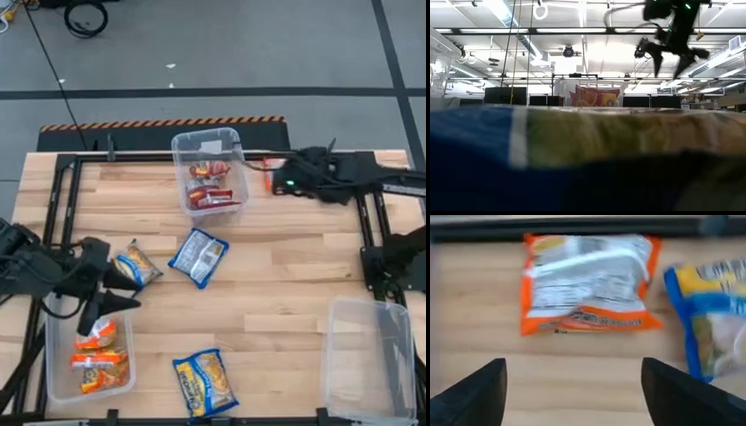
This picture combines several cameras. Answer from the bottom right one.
For alignment with the orange packet at <588, 284>, what lateral step should the arm take?
[1] left 26 millimetres [2] right 26 millimetres
=> [2]
From this vantage point, how far off is the orange packet at <588, 284>?
[1] 1298 millimetres [2] 276 millimetres [3] 598 millimetres [4] 127 millimetres
=> [2]
